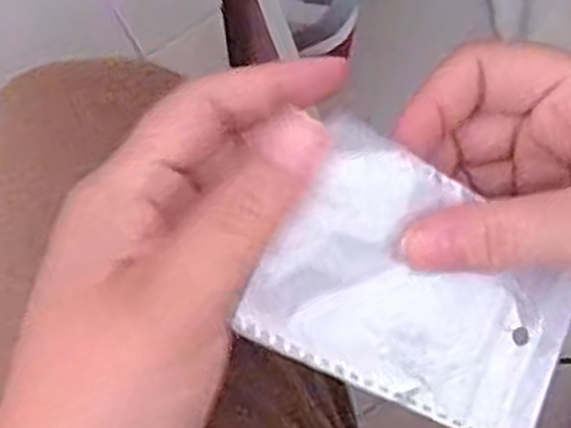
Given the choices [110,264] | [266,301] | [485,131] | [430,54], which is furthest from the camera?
[430,54]

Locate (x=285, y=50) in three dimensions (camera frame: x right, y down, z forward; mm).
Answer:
(0, -118, 637)

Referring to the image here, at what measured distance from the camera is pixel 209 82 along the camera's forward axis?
25.9 cm

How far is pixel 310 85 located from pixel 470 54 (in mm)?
49

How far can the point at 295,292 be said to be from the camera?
0.837 feet

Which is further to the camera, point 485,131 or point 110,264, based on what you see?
point 485,131

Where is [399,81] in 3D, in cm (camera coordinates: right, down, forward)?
(10.9, -12.7, 84.9)

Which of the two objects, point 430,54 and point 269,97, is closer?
point 269,97

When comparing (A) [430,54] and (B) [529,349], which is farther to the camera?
(A) [430,54]

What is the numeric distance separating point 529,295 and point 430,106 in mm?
66

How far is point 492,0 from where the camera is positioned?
85.8 centimetres

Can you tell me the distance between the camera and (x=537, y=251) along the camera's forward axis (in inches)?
9.73

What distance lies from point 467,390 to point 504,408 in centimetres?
1.2

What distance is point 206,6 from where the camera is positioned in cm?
64.0

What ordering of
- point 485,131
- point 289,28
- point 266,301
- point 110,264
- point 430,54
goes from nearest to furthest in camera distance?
point 110,264 < point 266,301 < point 485,131 < point 289,28 < point 430,54

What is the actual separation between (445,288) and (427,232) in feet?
0.079

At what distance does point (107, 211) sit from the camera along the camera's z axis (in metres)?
0.236

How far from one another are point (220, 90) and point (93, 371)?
92 mm

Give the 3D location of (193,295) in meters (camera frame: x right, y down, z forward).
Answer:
(-0.024, 0.021, 0.225)

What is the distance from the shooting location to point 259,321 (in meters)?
0.250

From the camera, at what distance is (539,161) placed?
0.279m

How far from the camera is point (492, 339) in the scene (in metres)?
0.272

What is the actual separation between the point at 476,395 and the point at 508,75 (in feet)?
0.318
